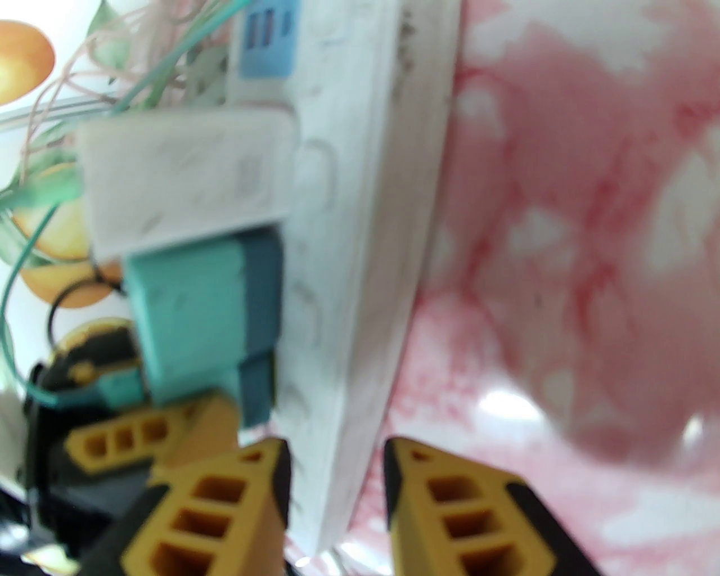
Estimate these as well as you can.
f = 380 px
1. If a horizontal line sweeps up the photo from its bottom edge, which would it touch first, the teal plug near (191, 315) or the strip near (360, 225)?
The teal plug.
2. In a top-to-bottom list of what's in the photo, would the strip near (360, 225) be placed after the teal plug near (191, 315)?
No.
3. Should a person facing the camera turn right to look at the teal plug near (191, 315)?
Yes.
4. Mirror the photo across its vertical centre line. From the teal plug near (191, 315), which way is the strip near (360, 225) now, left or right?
Left.
